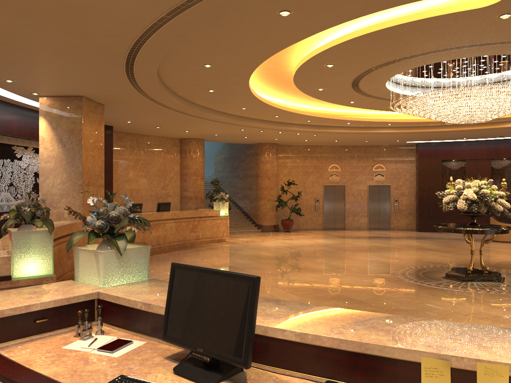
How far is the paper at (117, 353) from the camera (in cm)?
246.9
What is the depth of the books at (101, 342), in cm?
251.8
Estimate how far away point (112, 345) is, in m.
2.466
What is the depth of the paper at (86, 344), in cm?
254.8
